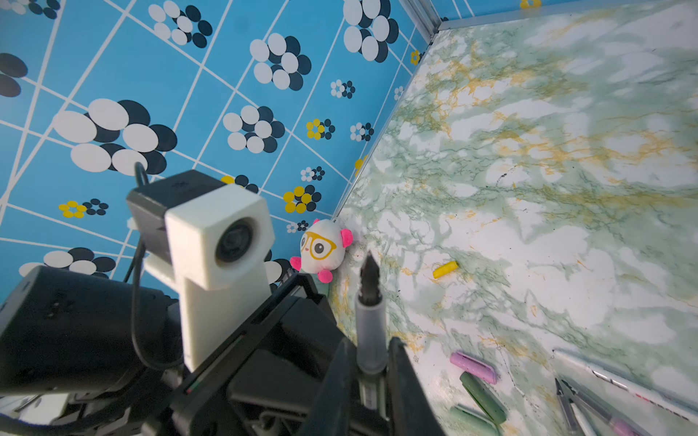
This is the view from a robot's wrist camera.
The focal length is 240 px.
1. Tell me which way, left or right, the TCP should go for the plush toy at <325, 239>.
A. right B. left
B.
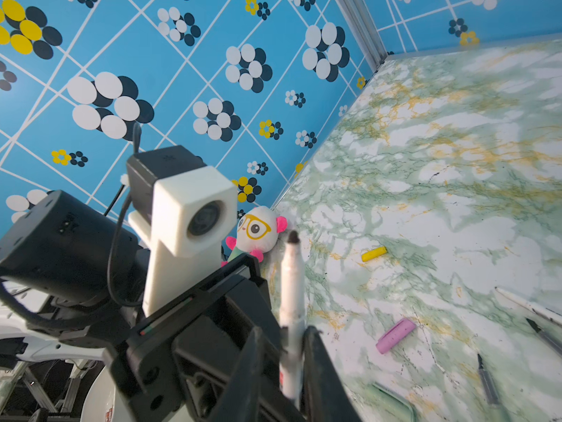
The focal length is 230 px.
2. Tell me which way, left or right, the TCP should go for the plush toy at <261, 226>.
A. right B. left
B.
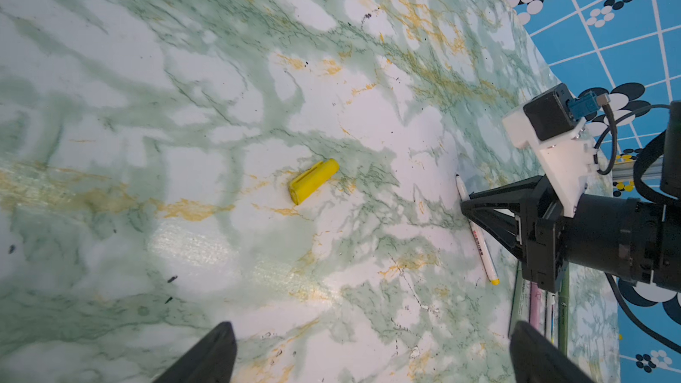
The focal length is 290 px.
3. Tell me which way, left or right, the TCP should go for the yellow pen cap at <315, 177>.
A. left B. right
A.
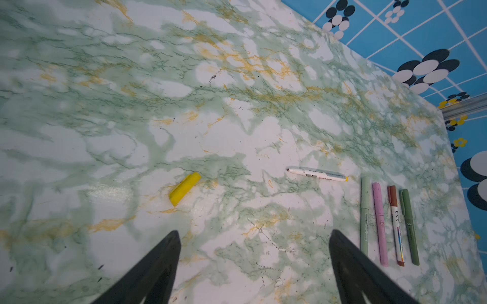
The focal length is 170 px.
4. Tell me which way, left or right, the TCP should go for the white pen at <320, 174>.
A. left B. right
B.
